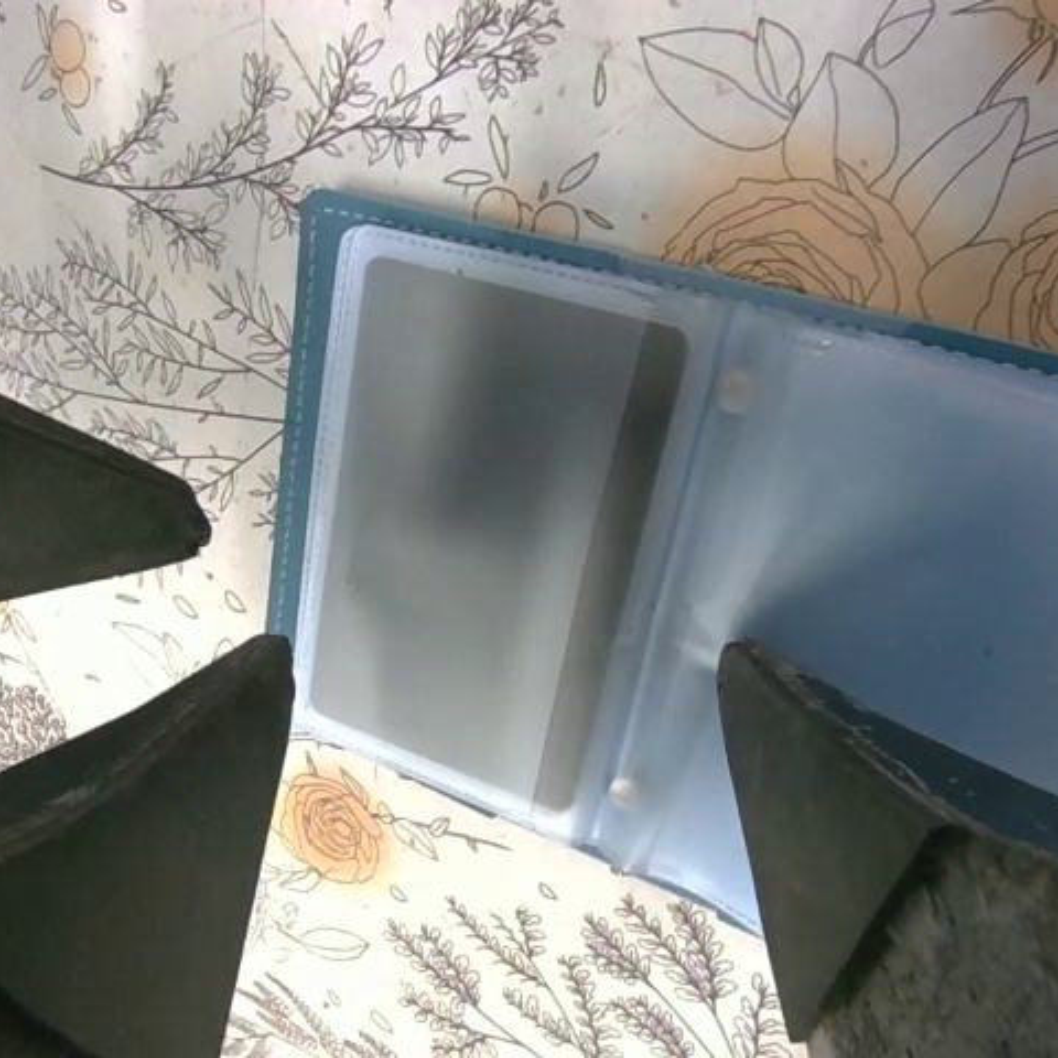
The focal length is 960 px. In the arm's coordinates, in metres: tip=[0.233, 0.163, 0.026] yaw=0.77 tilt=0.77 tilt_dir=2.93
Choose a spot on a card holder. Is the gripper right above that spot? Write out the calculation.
Card holder: pixel (640, 461)
Going straight down, the gripper lands at: (555, 623)
Error right in the picture ≈ 0.014 m
Error up in the picture ≈ 0.029 m
Picture right, in the arm's axes = (cos(yaw), sin(yaw)) = (cos(0.77), sin(0.77)) = (0.718, 0.696)
Picture up, in the arm's axes = (-sin(yaw), cos(yaw)) = (-0.696, 0.718)
Move = error right · picture right + error up · picture up = 0.014 · (0.718, 0.696) + 0.029 · (-0.696, 0.718) = (-0.010, 0.031) m
Goal = tip + move = (0.233, 0.163) + (-0.010, 0.031) = (0.223, 0.194) m
Length of the move = √((-0.010)² + 0.031²) = 0.033 m
Lined up (within 0.02 m)? 0.033 ≥ 0.02, so no
